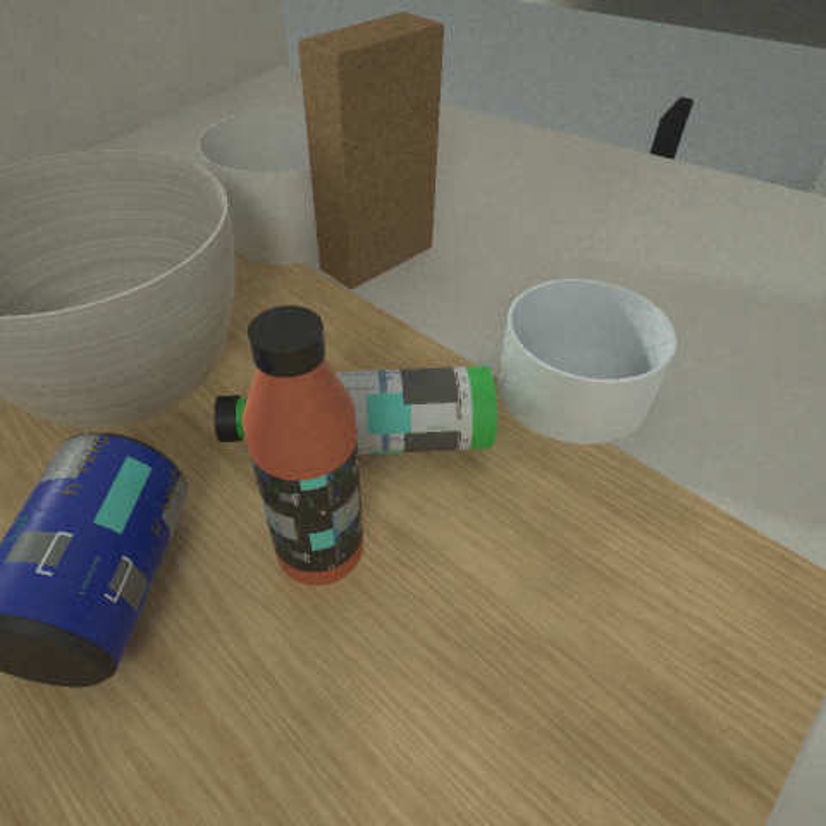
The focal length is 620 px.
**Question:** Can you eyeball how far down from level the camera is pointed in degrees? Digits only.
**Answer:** 47

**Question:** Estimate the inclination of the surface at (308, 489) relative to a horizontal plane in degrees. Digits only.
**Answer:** 90

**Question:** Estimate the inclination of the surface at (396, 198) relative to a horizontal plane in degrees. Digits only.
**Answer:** 90

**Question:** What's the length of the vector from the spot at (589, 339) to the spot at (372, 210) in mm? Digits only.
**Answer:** 203

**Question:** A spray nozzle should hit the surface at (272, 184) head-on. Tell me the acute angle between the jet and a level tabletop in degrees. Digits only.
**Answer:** 0

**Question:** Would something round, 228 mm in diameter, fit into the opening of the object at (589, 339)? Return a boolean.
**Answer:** False

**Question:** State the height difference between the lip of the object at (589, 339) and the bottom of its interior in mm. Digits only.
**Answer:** 56

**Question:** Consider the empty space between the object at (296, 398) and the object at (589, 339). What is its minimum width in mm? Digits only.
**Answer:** 139

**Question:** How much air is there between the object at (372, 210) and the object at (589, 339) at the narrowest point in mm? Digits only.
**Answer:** 150

